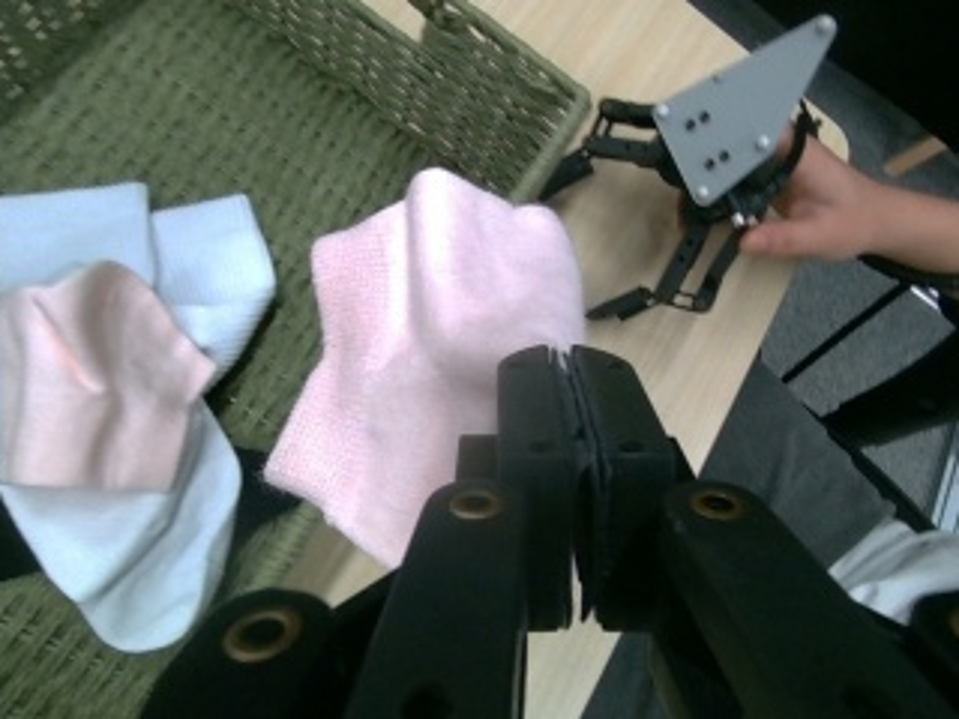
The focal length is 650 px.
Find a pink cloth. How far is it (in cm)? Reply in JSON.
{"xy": [106, 372], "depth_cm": 26.1}
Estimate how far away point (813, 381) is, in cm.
131.3
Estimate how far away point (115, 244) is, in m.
0.315
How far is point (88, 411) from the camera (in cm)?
25.3
